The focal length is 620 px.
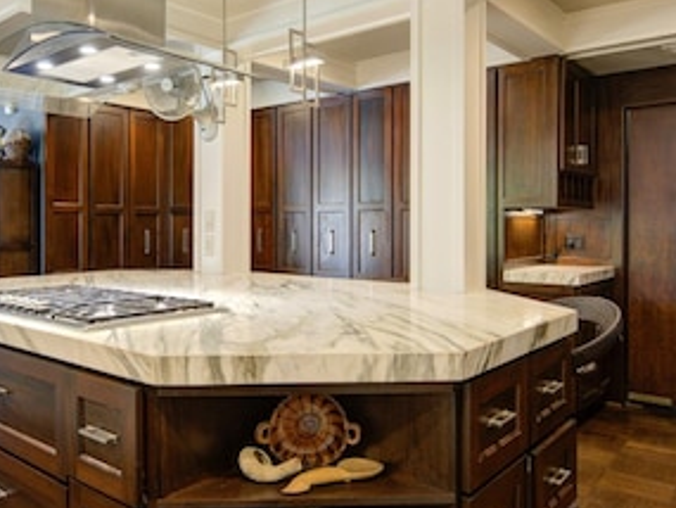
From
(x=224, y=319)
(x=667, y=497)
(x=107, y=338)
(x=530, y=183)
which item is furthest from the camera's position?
(x=530, y=183)

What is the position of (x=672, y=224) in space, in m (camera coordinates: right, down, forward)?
(2.18, -0.21, 4.58)

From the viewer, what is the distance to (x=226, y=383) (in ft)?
4.29

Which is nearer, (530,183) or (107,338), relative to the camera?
(107,338)

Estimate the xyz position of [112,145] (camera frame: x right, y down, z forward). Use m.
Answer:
(-1.86, -0.88, 4.78)

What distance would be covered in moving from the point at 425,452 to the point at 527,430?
0.42 meters

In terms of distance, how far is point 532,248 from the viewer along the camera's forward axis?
16.2 ft

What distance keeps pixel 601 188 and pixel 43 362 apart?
4.24 m

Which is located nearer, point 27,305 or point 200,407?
point 200,407

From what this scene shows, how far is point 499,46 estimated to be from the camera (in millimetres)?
3962

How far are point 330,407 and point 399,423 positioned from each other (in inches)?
6.5

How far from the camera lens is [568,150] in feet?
14.1

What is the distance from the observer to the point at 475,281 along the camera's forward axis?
304cm

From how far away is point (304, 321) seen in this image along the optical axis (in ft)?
5.80

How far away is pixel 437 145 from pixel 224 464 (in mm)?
1939

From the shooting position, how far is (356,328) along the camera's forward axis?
1.67 meters

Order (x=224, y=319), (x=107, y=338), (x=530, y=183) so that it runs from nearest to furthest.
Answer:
(x=107, y=338)
(x=224, y=319)
(x=530, y=183)

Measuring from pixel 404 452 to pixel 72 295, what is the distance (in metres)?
1.34

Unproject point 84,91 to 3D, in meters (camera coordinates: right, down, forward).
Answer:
(-1.08, -0.69, 2.45)

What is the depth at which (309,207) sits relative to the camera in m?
5.19

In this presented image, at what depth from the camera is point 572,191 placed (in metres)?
4.53

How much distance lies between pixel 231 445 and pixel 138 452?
256mm
